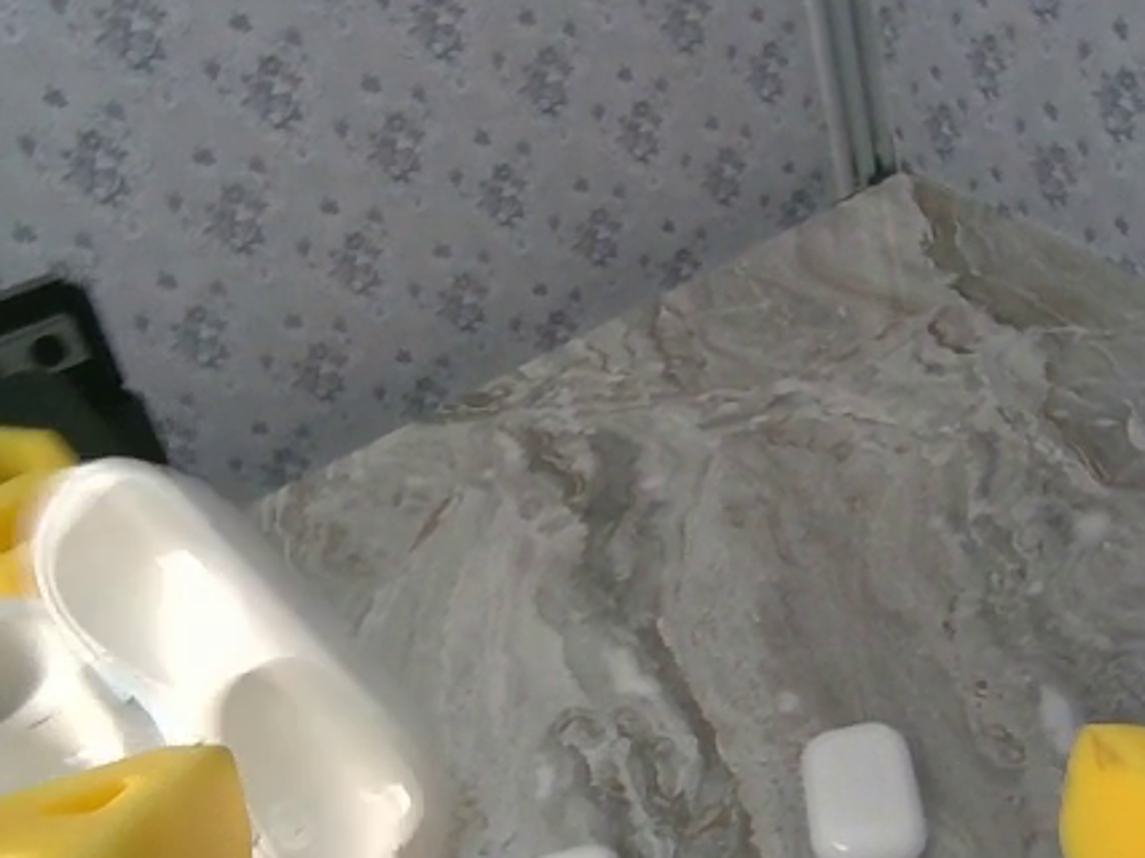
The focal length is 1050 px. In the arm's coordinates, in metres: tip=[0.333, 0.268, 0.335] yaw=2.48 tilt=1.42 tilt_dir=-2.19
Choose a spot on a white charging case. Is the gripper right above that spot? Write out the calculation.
White charging case: pixel (159, 631)
Where the gripper would land: below the image
Gap right in the image ~ -0.050 m
Gap up in the image ~ 0.020 m
Image right, in the arm's axes = (cos(yaw), sin(yaw)) = (cos(2.48), sin(2.48)) = (-0.789, 0.614)
Image up, in the arm's axes = (-sin(yaw), cos(yaw)) = (-0.614, -0.789)
Move = gap right * image right + gap up * image up = -0.050 * (-0.789, 0.614) + 0.020 * (-0.614, -0.789) = (0.027, -0.046) m
Target = tip + move = (0.333, 0.268) + (0.027, -0.046) = (0.360, 0.222) m
Distance to move = sqrt(0.027**2 + (-0.046)**2) = 0.053 m
Lined up (within 0.02 m)? 0.053 >= 0.02, so no
